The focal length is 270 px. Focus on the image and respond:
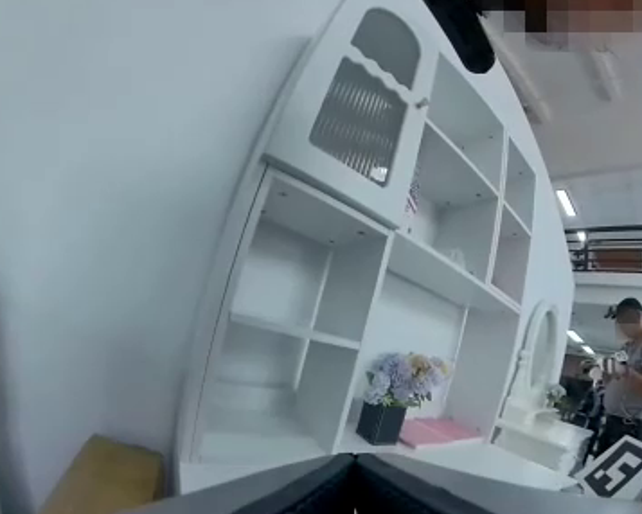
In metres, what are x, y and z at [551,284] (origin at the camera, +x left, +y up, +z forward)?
(-1.704, -0.125, 1.621)

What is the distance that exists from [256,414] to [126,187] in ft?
1.98

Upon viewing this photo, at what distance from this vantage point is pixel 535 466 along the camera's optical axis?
1.680ft

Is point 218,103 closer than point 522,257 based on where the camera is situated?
Yes

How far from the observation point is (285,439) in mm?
485

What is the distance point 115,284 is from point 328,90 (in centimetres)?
57.5

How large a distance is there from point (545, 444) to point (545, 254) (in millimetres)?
1297

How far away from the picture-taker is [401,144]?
1.900ft

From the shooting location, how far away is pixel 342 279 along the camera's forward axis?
65.3cm

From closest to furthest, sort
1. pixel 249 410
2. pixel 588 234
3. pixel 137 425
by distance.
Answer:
1. pixel 137 425
2. pixel 249 410
3. pixel 588 234

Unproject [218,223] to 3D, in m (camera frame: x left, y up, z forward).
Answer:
(0.236, 0.082, 0.630)

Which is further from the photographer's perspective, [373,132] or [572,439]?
[572,439]

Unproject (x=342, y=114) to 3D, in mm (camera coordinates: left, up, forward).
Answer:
(-37, 278, 517)

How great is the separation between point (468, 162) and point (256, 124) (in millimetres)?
588

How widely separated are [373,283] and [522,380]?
1.47 m

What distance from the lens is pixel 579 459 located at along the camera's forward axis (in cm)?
91.3

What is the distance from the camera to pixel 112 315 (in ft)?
1.66

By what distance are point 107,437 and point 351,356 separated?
0.57 m

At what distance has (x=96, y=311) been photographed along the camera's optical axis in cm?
49.2

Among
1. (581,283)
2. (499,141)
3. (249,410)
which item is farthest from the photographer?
(581,283)

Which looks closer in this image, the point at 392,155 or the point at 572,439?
the point at 392,155

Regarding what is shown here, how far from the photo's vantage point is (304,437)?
51.4cm

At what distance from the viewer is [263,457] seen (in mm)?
398
